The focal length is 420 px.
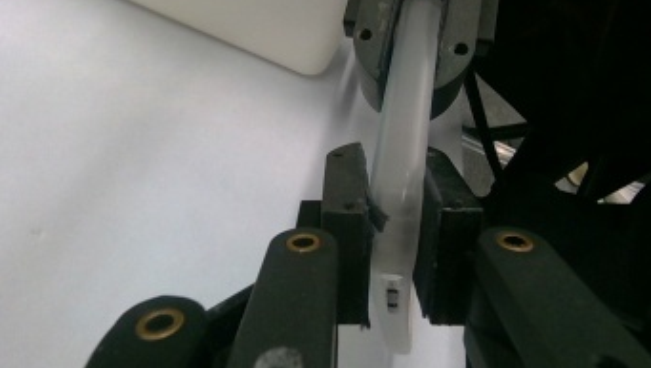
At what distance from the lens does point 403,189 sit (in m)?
0.082

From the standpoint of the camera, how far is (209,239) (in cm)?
23.9

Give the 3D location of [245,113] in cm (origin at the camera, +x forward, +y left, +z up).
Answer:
(29.5, 5.7, 5.0)

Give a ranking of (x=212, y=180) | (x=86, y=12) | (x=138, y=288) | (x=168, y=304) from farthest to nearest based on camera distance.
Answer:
(x=86, y=12), (x=212, y=180), (x=138, y=288), (x=168, y=304)

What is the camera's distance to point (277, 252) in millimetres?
71

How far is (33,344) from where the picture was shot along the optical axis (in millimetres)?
187

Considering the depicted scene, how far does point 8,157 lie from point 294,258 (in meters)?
0.228

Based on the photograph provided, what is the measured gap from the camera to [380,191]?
0.273 feet

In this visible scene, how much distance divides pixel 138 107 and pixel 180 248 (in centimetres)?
10.1

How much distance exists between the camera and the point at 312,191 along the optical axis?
0.280 metres

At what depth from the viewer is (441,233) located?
0.250 feet

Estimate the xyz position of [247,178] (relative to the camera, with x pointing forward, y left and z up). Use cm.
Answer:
(26.8, 5.0, 0.4)

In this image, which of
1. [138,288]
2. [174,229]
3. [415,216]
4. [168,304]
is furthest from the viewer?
[174,229]

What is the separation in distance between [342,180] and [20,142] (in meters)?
0.224

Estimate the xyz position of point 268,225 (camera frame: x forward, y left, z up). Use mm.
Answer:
(256, 35, -26)

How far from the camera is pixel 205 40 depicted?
12.53 inches

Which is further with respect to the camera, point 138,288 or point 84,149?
point 84,149

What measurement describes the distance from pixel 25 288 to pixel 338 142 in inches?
8.08

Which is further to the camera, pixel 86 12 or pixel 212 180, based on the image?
pixel 86 12

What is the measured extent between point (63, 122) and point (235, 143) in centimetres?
9.9

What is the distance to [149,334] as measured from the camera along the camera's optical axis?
57mm
